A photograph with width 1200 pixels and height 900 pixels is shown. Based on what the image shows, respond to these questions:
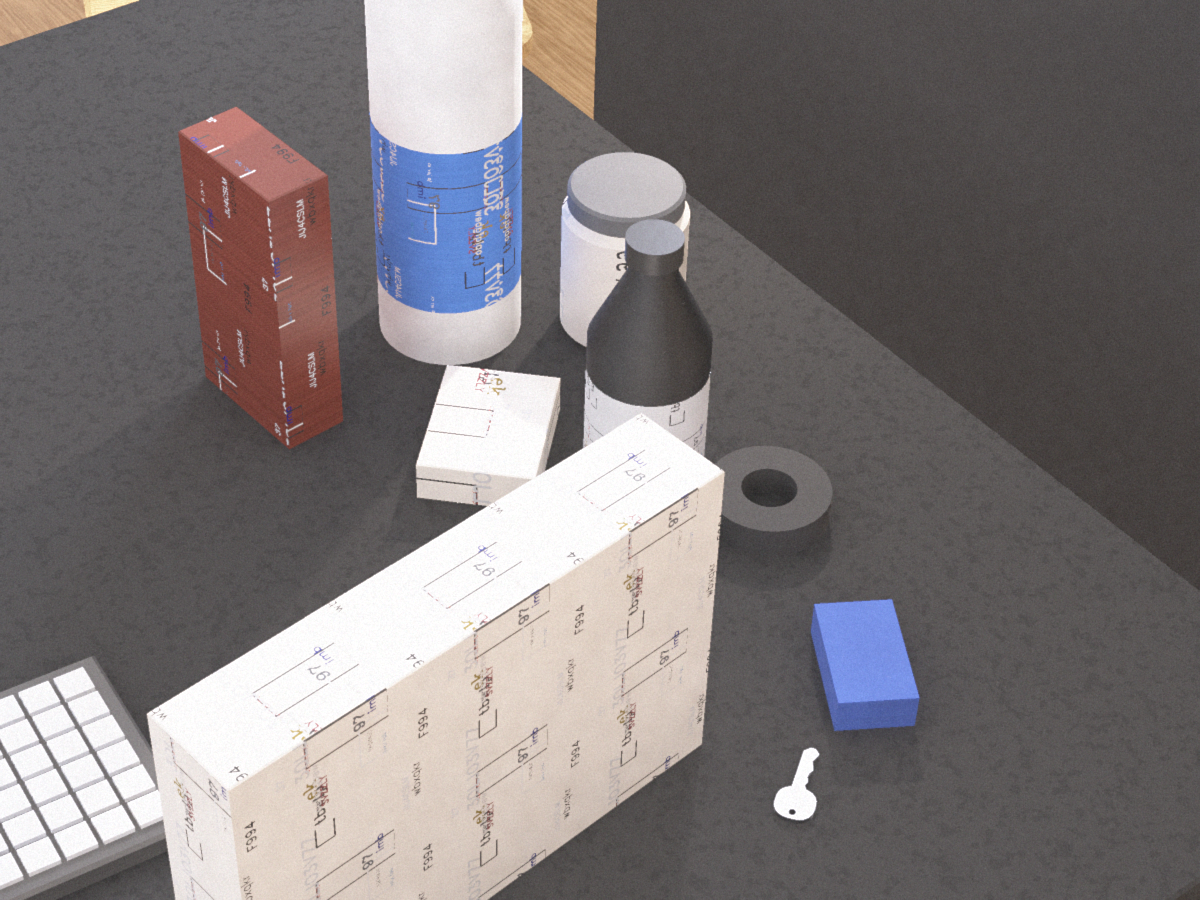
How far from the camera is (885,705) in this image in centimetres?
120.1

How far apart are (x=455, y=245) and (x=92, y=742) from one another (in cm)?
37.0

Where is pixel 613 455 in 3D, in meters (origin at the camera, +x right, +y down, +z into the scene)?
(0.006, 0.003, 1.078)

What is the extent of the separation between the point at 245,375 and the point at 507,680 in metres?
0.396

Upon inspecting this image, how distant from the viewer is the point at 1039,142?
1.640 meters

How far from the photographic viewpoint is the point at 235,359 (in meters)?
1.362

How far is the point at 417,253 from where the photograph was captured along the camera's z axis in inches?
53.89

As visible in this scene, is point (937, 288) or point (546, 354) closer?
point (546, 354)

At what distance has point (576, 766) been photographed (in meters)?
1.117

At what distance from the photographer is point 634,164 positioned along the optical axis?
140.2 cm

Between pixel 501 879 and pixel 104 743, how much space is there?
214 millimetres

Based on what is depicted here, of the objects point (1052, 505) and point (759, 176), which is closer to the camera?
point (1052, 505)

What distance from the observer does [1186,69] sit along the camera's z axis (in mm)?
1498

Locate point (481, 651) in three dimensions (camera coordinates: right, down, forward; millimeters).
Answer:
(-51, 87, 1005)

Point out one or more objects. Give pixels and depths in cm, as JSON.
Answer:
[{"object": "block", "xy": [864, 665], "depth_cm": 121.6}, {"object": "key", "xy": [798, 793], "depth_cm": 117.4}]

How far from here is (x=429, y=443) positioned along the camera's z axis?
4.358 ft

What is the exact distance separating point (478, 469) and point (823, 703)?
0.240m

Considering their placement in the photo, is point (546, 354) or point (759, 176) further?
point (759, 176)
